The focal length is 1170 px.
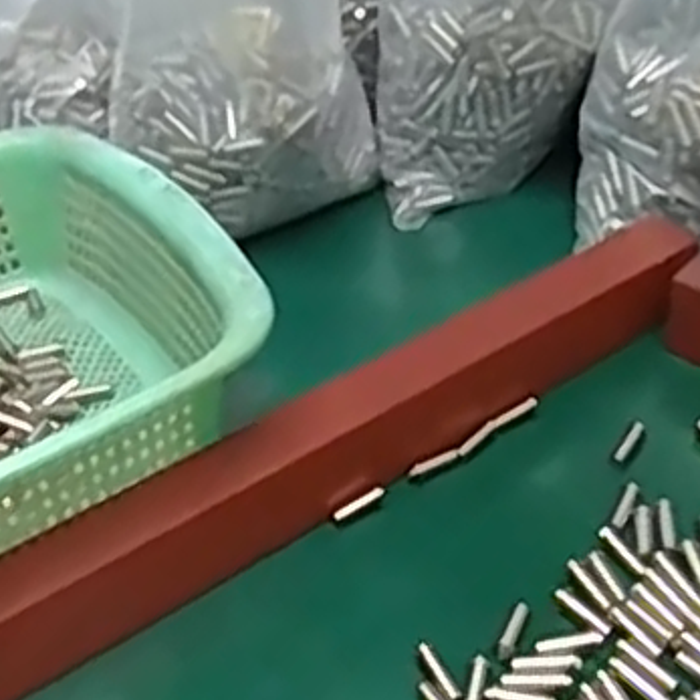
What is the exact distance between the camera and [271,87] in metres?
0.54

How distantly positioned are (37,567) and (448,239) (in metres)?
0.30

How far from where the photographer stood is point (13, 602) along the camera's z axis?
1.213 feet

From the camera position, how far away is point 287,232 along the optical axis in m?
0.60

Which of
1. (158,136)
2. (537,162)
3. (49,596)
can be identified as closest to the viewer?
(49,596)

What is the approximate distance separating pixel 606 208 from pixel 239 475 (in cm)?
22.9

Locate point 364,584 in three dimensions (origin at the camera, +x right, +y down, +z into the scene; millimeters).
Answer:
(4, 80, 414)

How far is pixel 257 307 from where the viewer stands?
40.6cm

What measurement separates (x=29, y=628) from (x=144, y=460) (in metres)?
0.07

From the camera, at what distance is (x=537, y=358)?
1.537ft

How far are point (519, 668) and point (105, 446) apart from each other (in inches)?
5.87

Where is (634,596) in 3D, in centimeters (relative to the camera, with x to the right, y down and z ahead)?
(9.2, 7.9, 39.8)

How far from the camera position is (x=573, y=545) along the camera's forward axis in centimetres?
41.7

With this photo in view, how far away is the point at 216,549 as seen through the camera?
41.0 cm

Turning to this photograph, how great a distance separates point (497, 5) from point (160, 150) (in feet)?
0.57

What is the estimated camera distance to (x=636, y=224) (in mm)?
521

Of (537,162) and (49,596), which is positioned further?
(537,162)

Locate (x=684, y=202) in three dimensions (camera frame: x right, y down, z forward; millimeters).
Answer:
(146, -65, 522)

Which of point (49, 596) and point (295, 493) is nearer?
point (49, 596)

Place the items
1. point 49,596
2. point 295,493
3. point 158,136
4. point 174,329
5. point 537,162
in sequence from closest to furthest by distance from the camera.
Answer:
1. point 49,596
2. point 295,493
3. point 174,329
4. point 158,136
5. point 537,162

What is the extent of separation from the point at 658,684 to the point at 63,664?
188 millimetres

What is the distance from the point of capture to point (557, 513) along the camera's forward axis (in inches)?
16.92

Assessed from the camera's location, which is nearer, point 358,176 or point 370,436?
point 370,436
